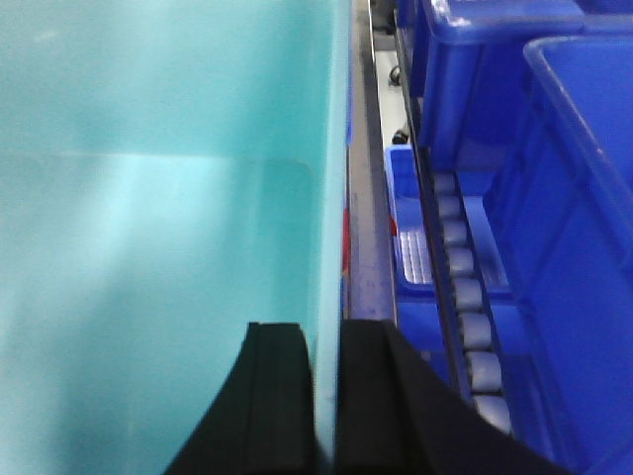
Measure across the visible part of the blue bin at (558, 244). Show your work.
Real span: about 28.6 cm
Edges: (558, 38), (558, 430)
Span in pixels = 430 - 38 = 392 px
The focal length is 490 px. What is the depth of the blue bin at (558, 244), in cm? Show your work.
Distance from the camera = focal length * real span / span in pixels = 490 * 28.6 / 392 = 35.8 cm
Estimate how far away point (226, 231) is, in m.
0.225
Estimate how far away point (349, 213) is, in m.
0.469
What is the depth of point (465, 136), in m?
0.497
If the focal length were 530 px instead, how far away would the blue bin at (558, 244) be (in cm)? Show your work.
Distance from the camera = focal length * real span / span in pixels = 530 * 28.6 / 392 = 38.7 cm
